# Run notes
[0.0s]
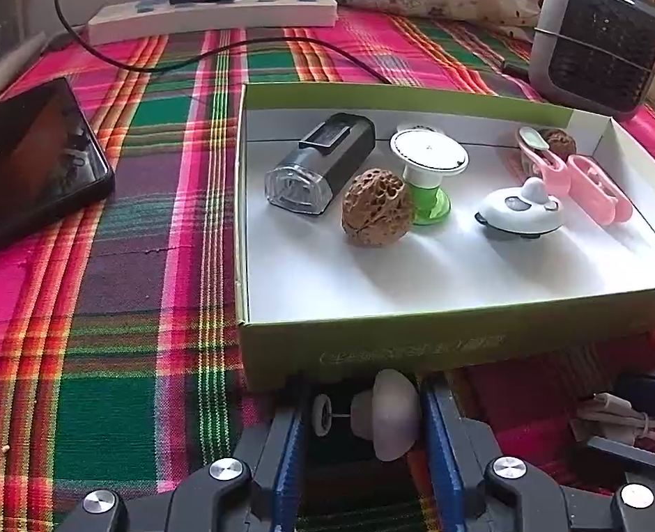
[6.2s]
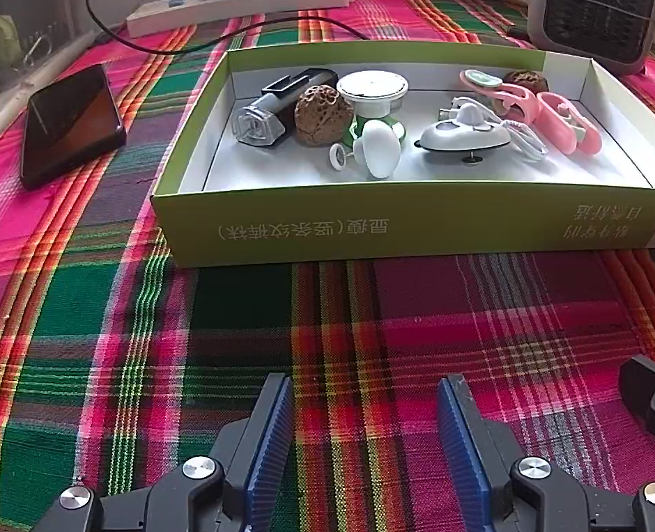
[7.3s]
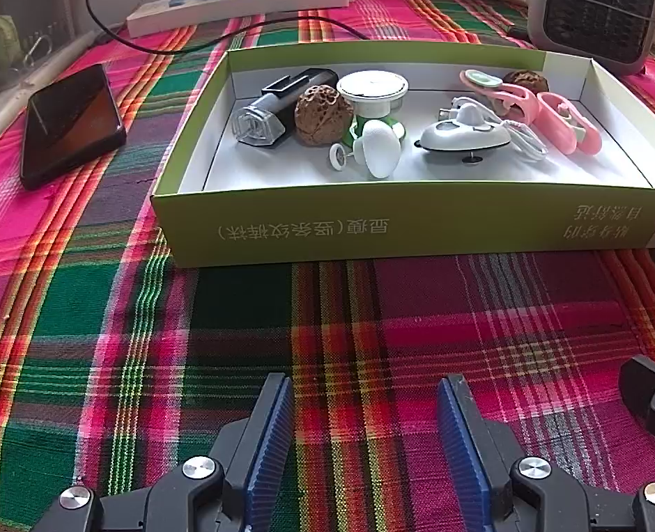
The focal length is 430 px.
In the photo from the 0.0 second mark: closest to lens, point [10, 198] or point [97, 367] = point [97, 367]
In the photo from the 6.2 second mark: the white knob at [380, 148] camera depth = 17.8 cm
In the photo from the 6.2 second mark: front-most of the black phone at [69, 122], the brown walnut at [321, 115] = the brown walnut
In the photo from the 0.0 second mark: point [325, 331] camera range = 10.7 cm
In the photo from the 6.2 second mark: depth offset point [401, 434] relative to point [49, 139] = -12.0 cm
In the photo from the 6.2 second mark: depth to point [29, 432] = 12.1 cm
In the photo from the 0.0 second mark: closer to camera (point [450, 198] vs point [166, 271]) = point [166, 271]
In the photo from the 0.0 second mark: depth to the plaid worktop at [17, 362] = 12.7 cm
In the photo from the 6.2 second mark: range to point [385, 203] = 13.9 cm
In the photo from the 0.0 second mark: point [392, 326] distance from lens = 11.0 cm
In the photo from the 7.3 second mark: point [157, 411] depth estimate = 12.7 cm
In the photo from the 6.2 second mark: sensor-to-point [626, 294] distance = 14.4 cm
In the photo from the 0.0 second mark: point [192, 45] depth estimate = 33.9 cm
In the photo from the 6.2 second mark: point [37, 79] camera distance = 38.8 cm
